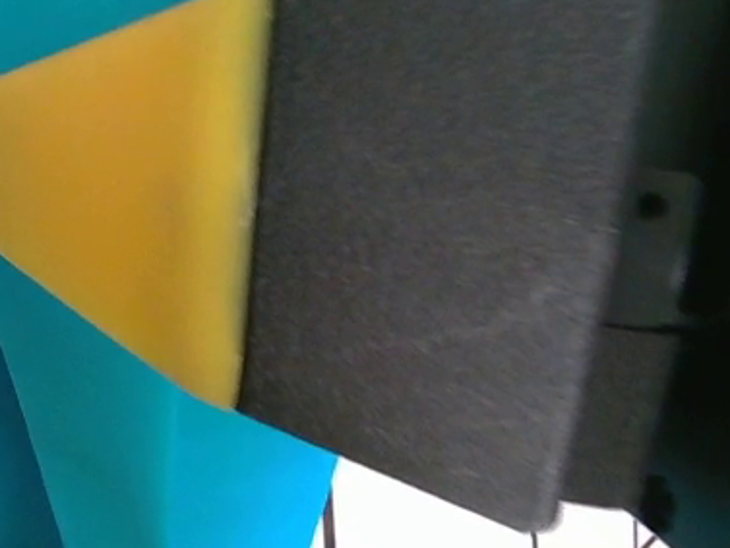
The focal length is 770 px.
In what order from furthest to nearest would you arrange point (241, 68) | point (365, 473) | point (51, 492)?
point (365, 473), point (51, 492), point (241, 68)

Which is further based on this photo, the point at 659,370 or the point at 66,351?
the point at 66,351

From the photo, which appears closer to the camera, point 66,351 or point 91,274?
point 91,274

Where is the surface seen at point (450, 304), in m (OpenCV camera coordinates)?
(0.007, 0.003, 0.067)

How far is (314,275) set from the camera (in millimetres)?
65

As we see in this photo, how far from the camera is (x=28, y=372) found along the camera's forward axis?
9.8 centimetres

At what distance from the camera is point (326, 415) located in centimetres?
6.8

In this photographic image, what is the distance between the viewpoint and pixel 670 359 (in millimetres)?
80

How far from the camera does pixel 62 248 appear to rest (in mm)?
72

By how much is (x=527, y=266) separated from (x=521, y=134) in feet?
0.036

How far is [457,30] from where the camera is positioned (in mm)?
63

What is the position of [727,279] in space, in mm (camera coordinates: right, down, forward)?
(37, 1, 81)

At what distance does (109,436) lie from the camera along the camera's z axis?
0.352ft

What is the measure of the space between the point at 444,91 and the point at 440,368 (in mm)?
23

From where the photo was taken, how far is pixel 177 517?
119 millimetres

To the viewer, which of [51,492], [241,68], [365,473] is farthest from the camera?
[365,473]

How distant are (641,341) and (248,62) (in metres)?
0.048

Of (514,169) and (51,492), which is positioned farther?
(51,492)

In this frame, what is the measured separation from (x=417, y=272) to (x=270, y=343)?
1.4 cm

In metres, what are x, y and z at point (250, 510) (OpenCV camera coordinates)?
(-0.020, 0.042, 0.132)

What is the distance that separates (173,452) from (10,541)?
0.094 feet

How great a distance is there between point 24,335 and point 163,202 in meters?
0.045

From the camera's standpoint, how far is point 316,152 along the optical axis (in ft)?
0.207
